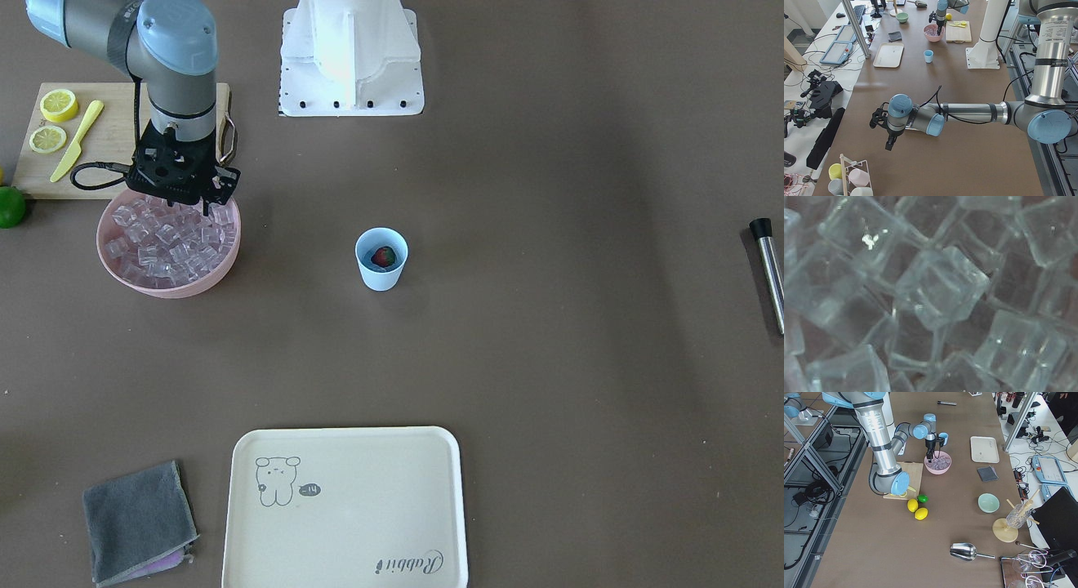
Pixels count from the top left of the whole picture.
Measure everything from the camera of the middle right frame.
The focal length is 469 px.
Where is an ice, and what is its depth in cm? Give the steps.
Location: (942, 284)
Opposite edges: (918, 317), (965, 256)
Apparent span = sqrt((965 - 918)^2 + (317 - 256)^2) = 77 px
Real span: about 2.9 cm
Distance from the camera = focal length * real span / apparent span = 469 * 2.9 / 77 = 17.7 cm
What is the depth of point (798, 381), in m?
0.162
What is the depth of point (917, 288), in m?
0.171
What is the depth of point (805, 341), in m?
0.168
